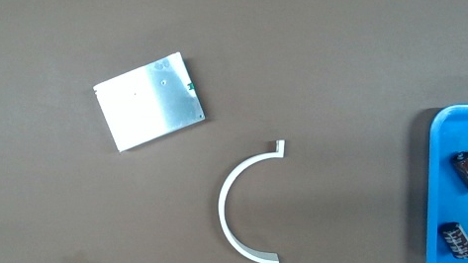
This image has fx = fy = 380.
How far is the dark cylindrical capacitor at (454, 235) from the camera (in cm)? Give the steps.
Actual size: about 5.4 cm
Endpoints: (447, 223), (467, 257)
Size in pixels = sqrt((467 - 447)^2 + (257 - 223)^2) = 39 px
Depth = focal length * actual size / size in pixels = 380 * 5.4 / 39 = 52.6 cm
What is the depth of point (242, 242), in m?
0.58
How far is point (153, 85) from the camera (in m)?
0.53
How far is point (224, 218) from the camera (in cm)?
55.9
